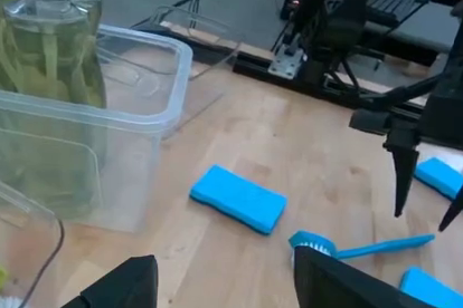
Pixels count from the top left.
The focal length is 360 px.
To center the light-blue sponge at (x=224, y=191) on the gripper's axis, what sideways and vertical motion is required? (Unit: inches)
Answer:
Move the gripper 1.2 in to the right and 3.4 in down.
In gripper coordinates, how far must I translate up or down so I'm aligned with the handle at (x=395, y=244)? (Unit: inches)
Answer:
The up/down move of the end effector in its own frame that lines it up with the handle at (x=395, y=244) is 5.4 in down.
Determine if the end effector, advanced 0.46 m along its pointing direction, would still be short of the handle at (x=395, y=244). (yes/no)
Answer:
No
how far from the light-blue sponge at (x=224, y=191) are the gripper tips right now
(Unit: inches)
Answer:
12.8 in away.
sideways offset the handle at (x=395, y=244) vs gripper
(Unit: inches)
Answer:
Looks like 8.9 in to the right.
